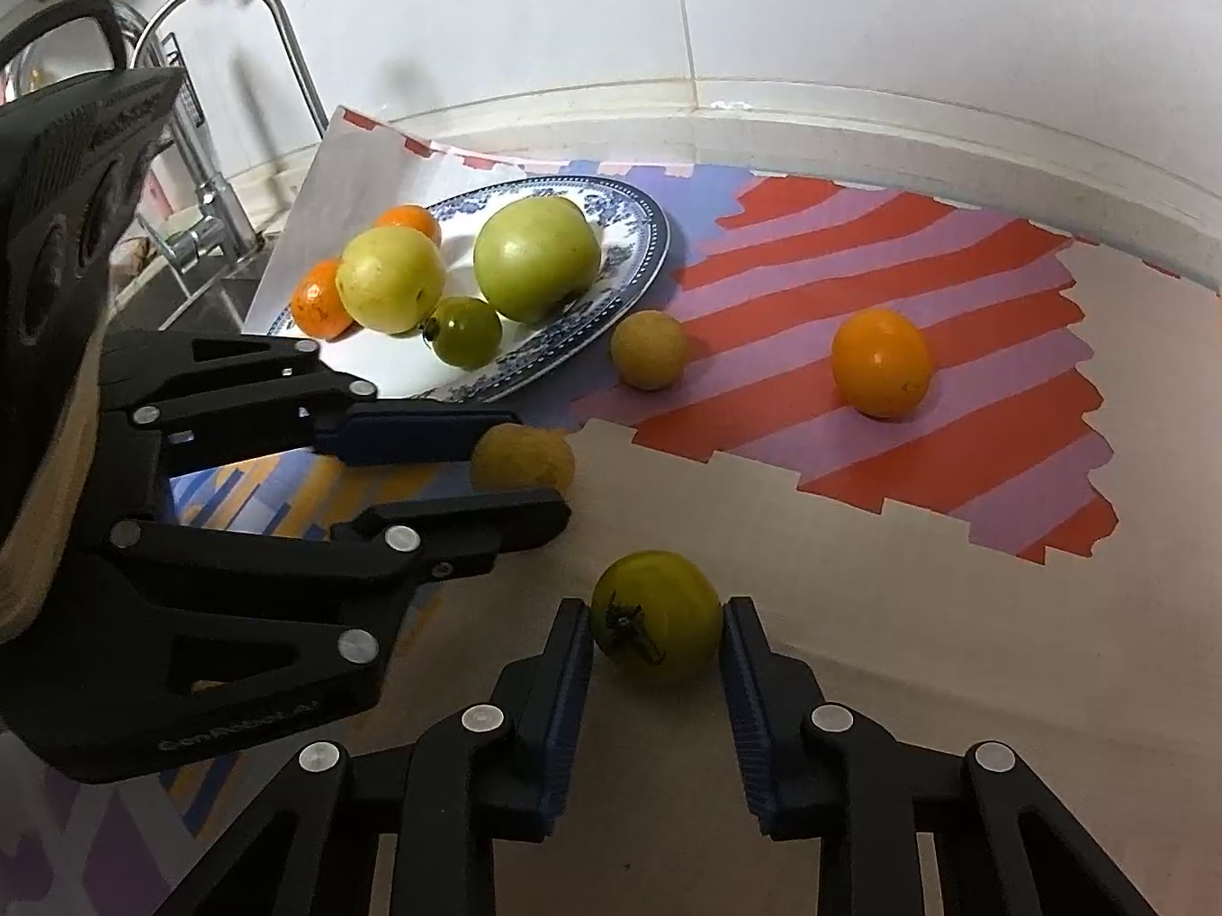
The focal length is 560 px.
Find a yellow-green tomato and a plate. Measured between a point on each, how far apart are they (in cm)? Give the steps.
Yellow-green tomato: at (656, 626), depth ≈ 10.4 cm
Plate: at (637, 260), depth ≈ 21.6 cm
Gap across the image ≈ 11.5 cm
Depth gap = 21.6 − 10.4 = 11.2 cm
Straight-line distance = √(gap across the image² + depth gap²) = √(11.5² + 11.2²) = 16.1 cm
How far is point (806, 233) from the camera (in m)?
0.237
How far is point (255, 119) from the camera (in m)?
0.404
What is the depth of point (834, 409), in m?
0.168
